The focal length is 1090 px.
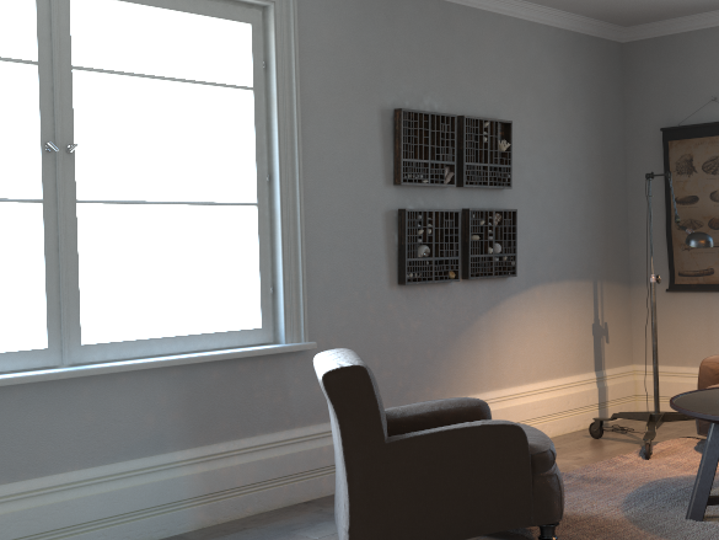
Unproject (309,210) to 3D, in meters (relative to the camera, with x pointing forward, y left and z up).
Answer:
(5.48, 0.25, 0.30)

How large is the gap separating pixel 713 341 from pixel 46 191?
4.64m

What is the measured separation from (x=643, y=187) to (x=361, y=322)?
285 centimetres

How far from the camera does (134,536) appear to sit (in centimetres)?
468

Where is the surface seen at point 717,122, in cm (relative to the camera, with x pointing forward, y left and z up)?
(712, -238, 98)

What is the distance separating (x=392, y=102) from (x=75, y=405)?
242 centimetres

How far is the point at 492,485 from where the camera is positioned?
405 centimetres

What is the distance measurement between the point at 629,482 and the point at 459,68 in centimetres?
257

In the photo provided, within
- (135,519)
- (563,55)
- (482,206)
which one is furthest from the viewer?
(563,55)

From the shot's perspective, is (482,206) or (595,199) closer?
(482,206)

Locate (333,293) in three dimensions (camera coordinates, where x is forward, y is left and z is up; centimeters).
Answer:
(560, 13, -12)

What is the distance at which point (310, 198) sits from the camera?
5491 mm

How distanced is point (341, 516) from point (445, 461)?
526mm

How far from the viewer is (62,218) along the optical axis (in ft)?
14.9

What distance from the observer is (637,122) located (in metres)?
7.60

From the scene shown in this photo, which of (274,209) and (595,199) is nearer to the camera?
(274,209)

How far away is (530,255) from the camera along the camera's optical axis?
682 centimetres

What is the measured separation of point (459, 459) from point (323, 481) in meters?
1.57

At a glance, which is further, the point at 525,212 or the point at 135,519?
the point at 525,212

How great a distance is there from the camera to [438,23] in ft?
20.4

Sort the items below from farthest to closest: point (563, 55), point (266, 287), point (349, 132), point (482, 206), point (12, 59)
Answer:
point (563, 55) → point (482, 206) → point (349, 132) → point (266, 287) → point (12, 59)

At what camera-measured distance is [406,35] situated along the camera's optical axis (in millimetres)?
6023

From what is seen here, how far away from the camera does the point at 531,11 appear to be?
6.82 metres
